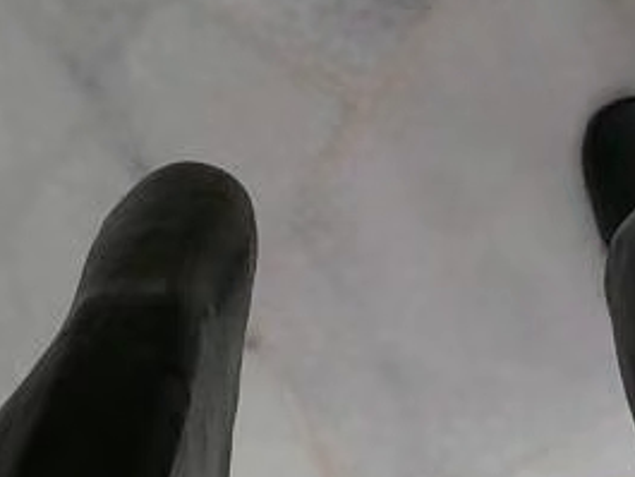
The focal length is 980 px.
<question>From this vantage point, how far off is the spot at pixel x=401, y=396?</question>
<answer>Approx. 0.658 meters.</answer>
<question>Measure the spot at pixel x=509, y=123 to the spot at pixel x=485, y=403, straight line.</question>
<answer>Approx. 0.187 meters.</answer>
<question>Tell me the distance from the camera to the spot at pixel x=485, y=403.</question>
<answer>Approx. 0.648 meters.</answer>
<question>Is it more than 0.5 meters from the camera to the spot at pixel x=295, y=346?</question>
<answer>Yes.</answer>
<question>How much distance separates the camera from the spot at pixel x=195, y=221?</question>
<answer>Approx. 0.094 meters.</answer>
<question>i need the depth for the spot at pixel x=509, y=123</question>
<answer>Approx. 0.618 meters.</answer>
